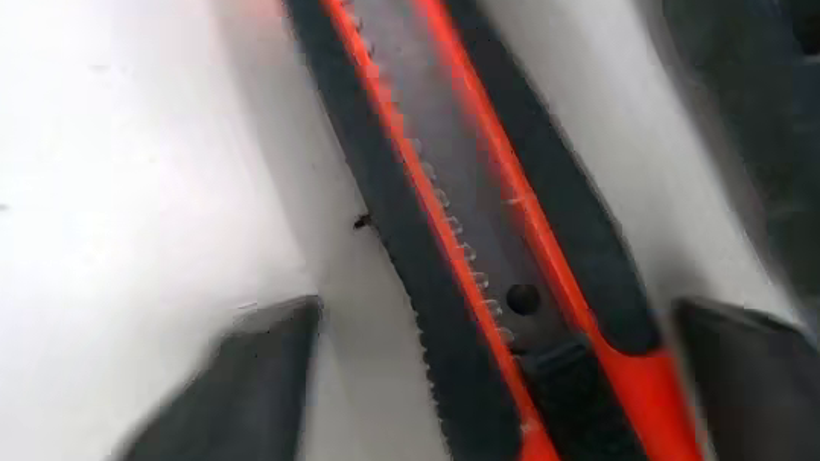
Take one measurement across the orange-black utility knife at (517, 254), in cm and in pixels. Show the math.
True size ~ 3.3 cm
Edge pixels: (408, 296), (610, 219)
Size in pixels = sqrt((610 - 408)**2 + (296 - 219)**2) = 216 px
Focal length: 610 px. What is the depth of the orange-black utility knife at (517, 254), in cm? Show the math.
Depth = focal length * true size / size in pixels = 610 * 3.3 / 216 = 9.3 cm
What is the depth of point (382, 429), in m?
0.100
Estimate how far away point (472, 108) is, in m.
0.094
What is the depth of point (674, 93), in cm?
10.8
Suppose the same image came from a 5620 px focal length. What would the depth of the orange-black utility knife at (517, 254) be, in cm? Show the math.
Depth = focal length * true size / size in pixels = 5620 * 3.3 / 216 = 85.9 cm
